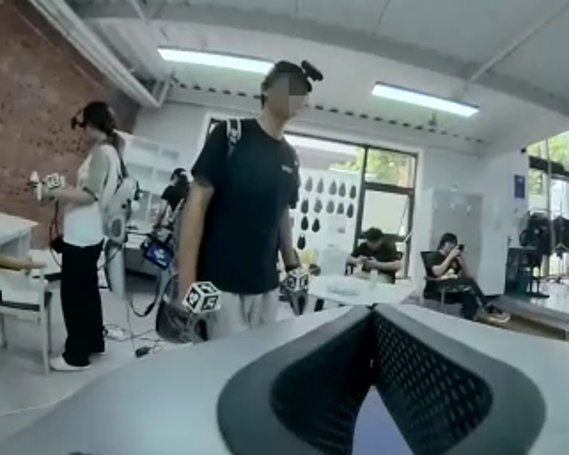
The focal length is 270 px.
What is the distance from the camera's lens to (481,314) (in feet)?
7.983

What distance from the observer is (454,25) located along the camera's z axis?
4.730ft

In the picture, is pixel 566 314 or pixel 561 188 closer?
pixel 566 314

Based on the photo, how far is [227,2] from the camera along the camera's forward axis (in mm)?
1897

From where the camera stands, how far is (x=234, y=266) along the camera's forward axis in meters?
0.980

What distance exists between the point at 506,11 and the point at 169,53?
10.024 feet

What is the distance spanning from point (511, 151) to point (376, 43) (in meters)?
2.989

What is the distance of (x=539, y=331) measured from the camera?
2138 millimetres

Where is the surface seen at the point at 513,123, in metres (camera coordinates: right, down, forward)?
(3.226, -1.419, 2.678)

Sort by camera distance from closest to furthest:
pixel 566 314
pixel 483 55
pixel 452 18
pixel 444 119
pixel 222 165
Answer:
pixel 222 165 < pixel 452 18 < pixel 483 55 < pixel 566 314 < pixel 444 119

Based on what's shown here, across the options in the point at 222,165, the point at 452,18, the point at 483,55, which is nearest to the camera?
the point at 222,165

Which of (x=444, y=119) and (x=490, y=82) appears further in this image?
(x=444, y=119)

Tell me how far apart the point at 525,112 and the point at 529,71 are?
1037 millimetres

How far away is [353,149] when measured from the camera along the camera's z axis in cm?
411.4

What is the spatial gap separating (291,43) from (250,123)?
65.54 inches

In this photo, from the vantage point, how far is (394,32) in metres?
1.773

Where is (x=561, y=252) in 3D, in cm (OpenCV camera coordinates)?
(495.5, 78.2, 330.6)

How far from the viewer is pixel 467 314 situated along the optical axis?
2.544 meters

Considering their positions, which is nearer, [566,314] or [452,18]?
[452,18]

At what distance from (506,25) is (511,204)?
378.1 centimetres

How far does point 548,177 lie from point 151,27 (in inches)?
280.05

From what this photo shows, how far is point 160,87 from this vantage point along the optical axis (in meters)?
3.776

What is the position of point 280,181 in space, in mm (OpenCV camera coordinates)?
(-17, -172, 1020)
